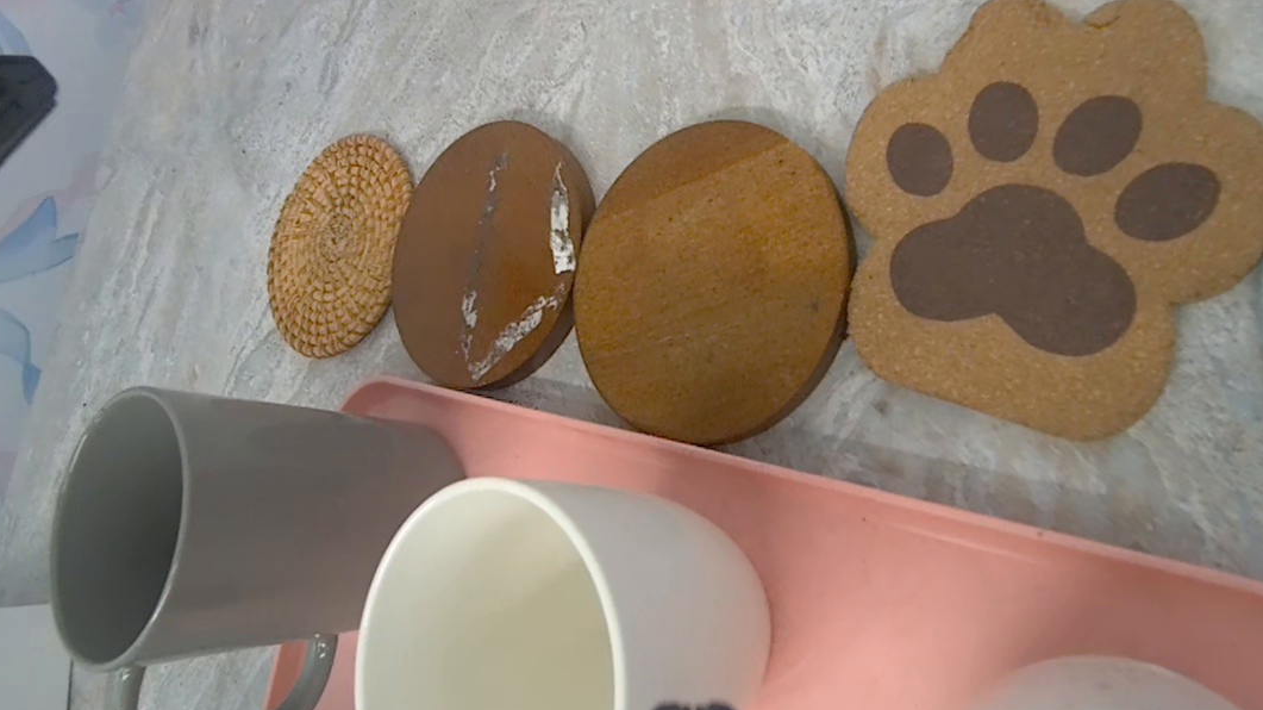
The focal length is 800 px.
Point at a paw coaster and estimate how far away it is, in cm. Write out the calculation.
Location: (1064, 197)
Edges: (889, 87), (1180, 302)
Apparent size = sqrt((1180 - 889)**2 + (302 - 87)**2) = 362 px
Physical size ~ 10.5 cm
Depth = focal length * physical size / apparent size = 800 * 10.5 / 362 = 23.2 cm
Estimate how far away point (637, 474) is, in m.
0.285
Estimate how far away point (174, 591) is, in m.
0.232
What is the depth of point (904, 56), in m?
0.272
